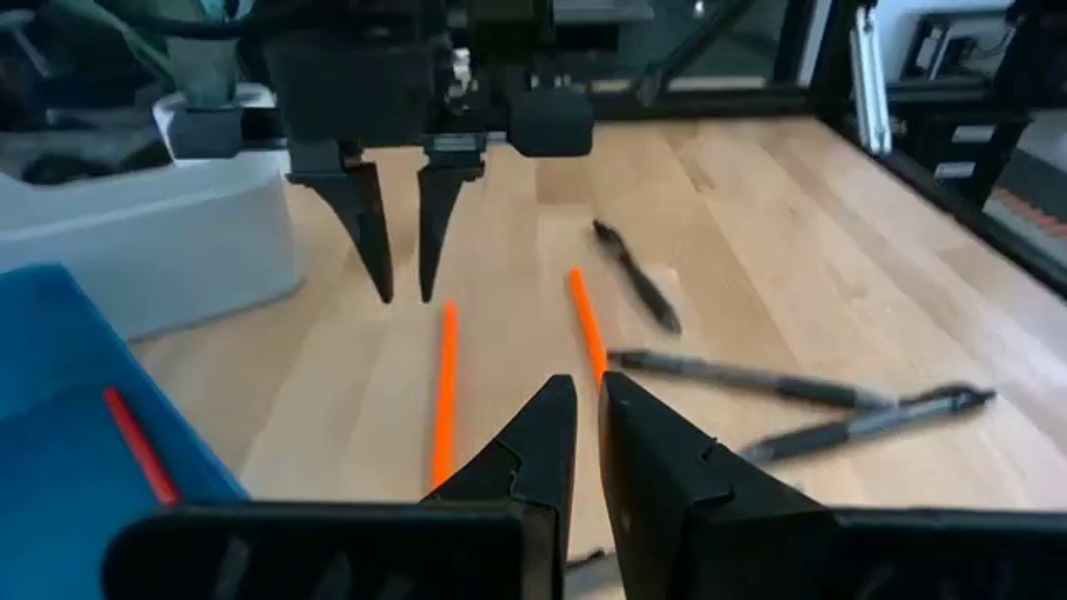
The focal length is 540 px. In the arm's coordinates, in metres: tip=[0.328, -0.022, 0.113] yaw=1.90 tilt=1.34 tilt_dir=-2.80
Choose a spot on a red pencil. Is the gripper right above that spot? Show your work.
Red pencil: at (160, 484)
Going straight down, the gripper lands: below the picture
Offset right in the picture ≈ -0.177 m
Offset up in the picture ≈ 0.069 m
Picture right, in the arm's axes = (cos(yaw), sin(yaw)) = (cos(1.90), sin(1.90)) = (-0.323, 0.946)
Picture up, in the arm's axes = (-sin(yaw), cos(yaw)) = (-0.946, -0.323)
Move = offset right · picture right + offset up · picture up = -0.177 · (-0.323, 0.946) + 0.069 · (-0.946, -0.323) = (-0.008, -0.190) m
New position = tip + move = (0.328, -0.022) + (-0.008, -0.190) = (0.320, -0.212) m
Length of the move = √((-0.008)² + (-0.190)²) = 0.190 m
Lined up (within 0.02 m)? 0.190 ≥ 0.02, so no
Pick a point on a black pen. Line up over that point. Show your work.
Black pen: at (951, 400)
Going straight down, the gripper lands: below the picture
Offset right in the picture ≈ 0.186 m
Offset up in the picture ≈ 0.111 m
Picture right, in the arm's axes = (cos(yaw), sin(yaw)) = (cos(1.90), sin(1.90)) = (-0.323, 0.946)
Picture up, in the arm's axes = (-sin(yaw), cos(yaw)) = (-0.946, -0.323)
Move = offset right · picture right + offset up · picture up = 0.186 · (-0.323, 0.946) + 0.111 · (-0.946, -0.323) = (-0.165, 0.140) m
New position = tip + move = (0.328, -0.022) + (-0.165, 0.140) = (0.163, 0.118) m
Length of the move = √((-0.165)² + 0.140²) = 0.216 m
Lined up to begin with (within 0.02 m)? 0.216 ≥ 0.02, so no
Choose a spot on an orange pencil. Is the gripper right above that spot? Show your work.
Orange pencil: at (450, 332)
Going straight down, the gripper lands: below the picture
Offset right in the picture ≈ -0.067 m
Offset up in the picture ≈ 0.179 m
Picture right, in the arm's axes = (cos(yaw), sin(yaw)) = (cos(1.90), sin(1.90)) = (-0.323, 0.946)
Picture up, in the arm's axes = (-sin(yaw), cos(yaw)) = (-0.946, -0.323)
Move = offset right · picture right + offset up · picture up = -0.067 · (-0.323, 0.946) + 0.179 · (-0.946, -0.323) = (-0.148, -0.121) m
New position = tip + move = (0.328, -0.022) + (-0.148, -0.121) = (0.180, -0.143) m
Length of the move = √((-0.148)² + (-0.121)²) = 0.191 m
Lined up (within 0.02 m)? 0.191 ≥ 0.02, so no
